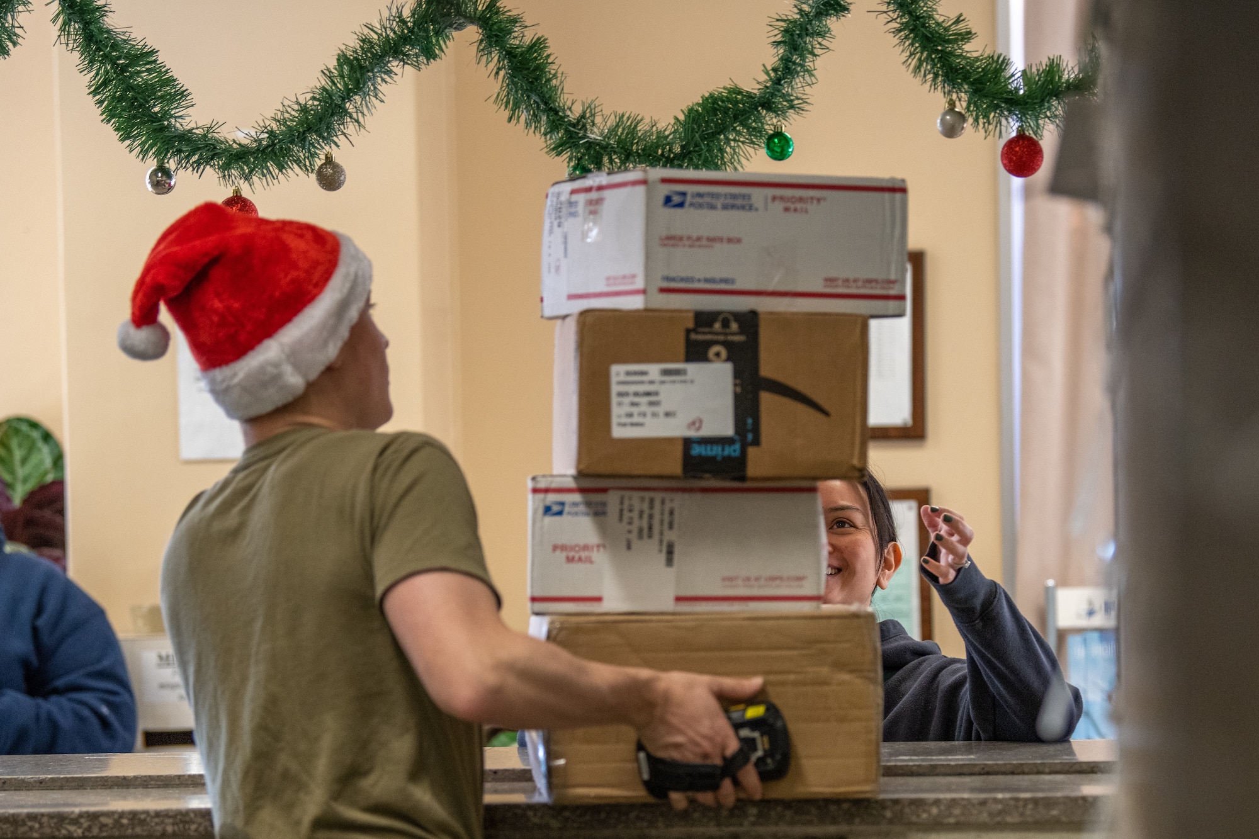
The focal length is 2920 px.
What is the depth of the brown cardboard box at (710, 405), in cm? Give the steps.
Edge pixels: (553, 395), (866, 399)
Actual size ~ 34.5 cm
Size in the image = sqrt((866 - 553)**2 + (399 - 395)**2) = 313 px
Depth = focal length * actual size / size in the image = 2920 * 34.5 / 313 = 321.9 cm
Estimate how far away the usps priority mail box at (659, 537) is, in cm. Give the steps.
Edge pixels: (528, 544), (825, 544)
Actual size ~ 33.4 cm
Size in the image = 825 - 528 = 297 px
Depth = focal length * actual size / size in the image = 2920 * 33.4 / 297 = 328.4 cm
